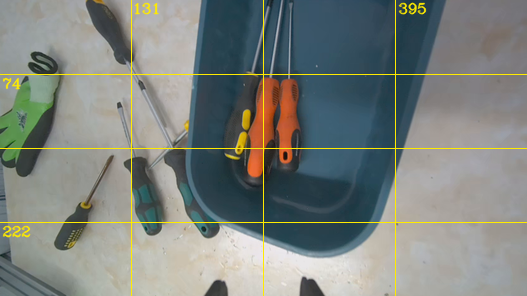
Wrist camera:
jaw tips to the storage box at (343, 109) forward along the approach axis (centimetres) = 13.9
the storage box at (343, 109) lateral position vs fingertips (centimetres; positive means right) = +7.3
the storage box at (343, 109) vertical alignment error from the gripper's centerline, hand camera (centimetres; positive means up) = +4.0
